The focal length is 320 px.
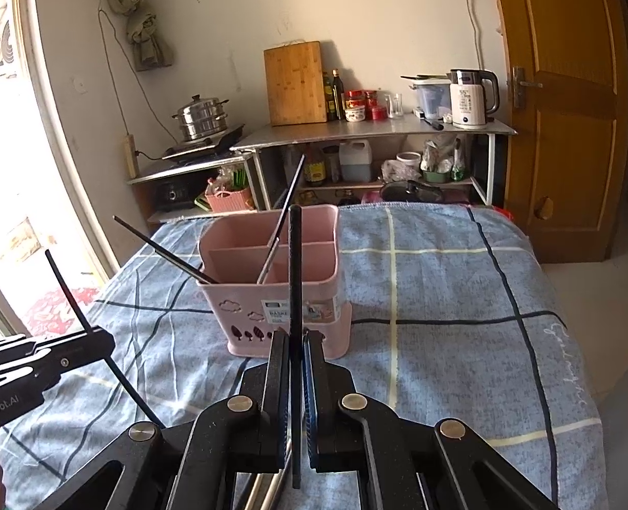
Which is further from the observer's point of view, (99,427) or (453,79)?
(453,79)

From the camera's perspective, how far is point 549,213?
124.4 centimetres

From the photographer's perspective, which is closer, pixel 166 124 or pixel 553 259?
pixel 553 259

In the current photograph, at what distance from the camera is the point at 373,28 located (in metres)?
1.26

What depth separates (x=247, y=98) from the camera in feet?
5.21

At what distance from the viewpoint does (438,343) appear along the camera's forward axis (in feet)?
1.08

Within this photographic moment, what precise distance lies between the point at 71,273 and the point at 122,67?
1.77m

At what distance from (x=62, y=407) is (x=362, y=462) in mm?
455

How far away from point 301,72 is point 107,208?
1206mm

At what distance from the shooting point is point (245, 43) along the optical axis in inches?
55.61

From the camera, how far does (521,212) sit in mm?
1289

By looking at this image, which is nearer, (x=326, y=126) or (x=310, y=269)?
(x=310, y=269)

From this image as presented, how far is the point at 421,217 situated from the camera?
564 millimetres

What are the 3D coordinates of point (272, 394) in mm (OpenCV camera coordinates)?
(-11, 40, 84)

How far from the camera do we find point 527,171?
1.17 metres

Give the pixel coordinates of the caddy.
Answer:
[279,276]

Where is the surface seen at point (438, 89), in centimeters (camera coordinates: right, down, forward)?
(56.4, -73.1, 118.9)

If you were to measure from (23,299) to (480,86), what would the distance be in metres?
3.62
